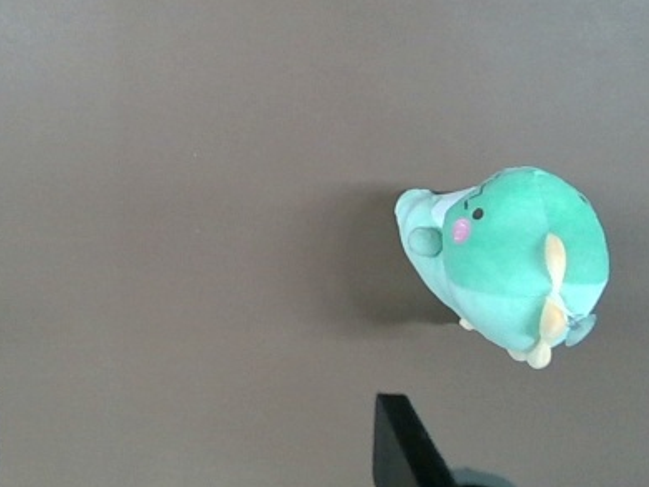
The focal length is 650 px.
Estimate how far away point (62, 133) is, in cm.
58.0
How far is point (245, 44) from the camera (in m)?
0.564
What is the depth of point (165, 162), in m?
0.580
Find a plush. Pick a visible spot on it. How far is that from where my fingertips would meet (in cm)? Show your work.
Where the fingertips would meet: at (191, 409), depth: about 16.4 cm
Plush: at (508, 248), depth: about 40.6 cm
Ahead = object depth - fingertip depth = 40.6 - 16.4 = 24.2 cm
Right of the fingertips: about 18.5 cm
Down from the fingertips: about -1.3 cm
Straight-line distance = sqrt(ahead^2 + right^2 + down^2) = sqrt(24.2^2 + 18.5^2 + (-1.3)^2) = 30.5 cm
